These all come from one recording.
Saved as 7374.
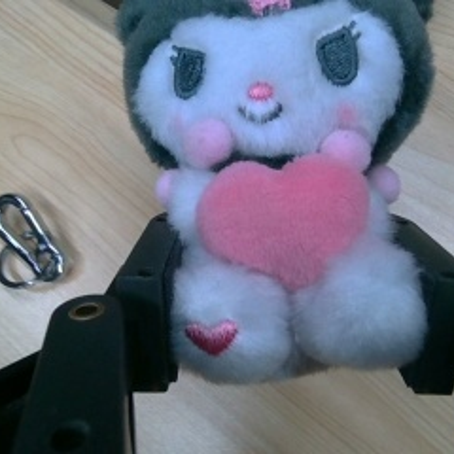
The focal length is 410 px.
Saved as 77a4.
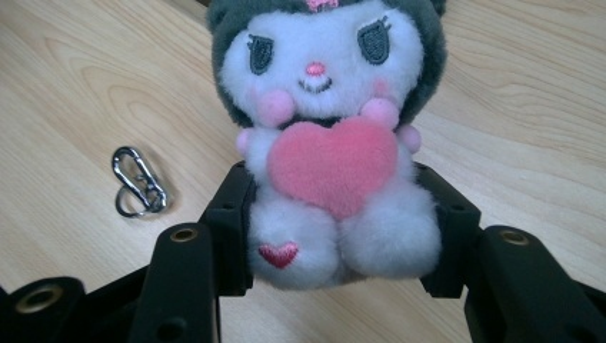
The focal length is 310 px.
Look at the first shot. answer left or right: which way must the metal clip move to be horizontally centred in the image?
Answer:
right
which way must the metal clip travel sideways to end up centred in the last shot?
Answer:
right
